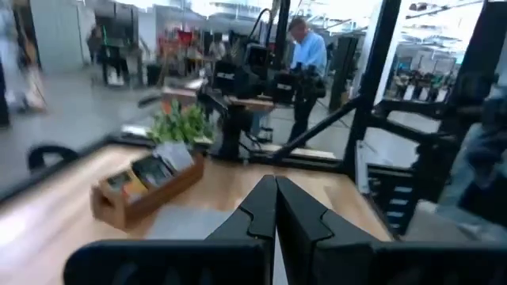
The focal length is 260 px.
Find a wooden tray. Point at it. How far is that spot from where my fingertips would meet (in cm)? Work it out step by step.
Where the fingertips would meet: at (279, 189), depth ~ 11.0 cm
Wooden tray: at (119, 213), depth ~ 43.0 cm
Ahead = object depth - fingertip depth = 43.0 - 11.0 = 32.0 cm
Right of the fingertips ~ -24.0 cm
Down from the fingertips ~ 9.7 cm
Total distance = sqrt(ahead**2 + right**2 + down**2) = sqrt(32.0**2 + (-24.0)**2 + 9.7**2) = 41.2 cm
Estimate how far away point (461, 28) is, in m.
3.385
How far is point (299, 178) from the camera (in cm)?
73.1
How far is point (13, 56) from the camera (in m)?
3.290
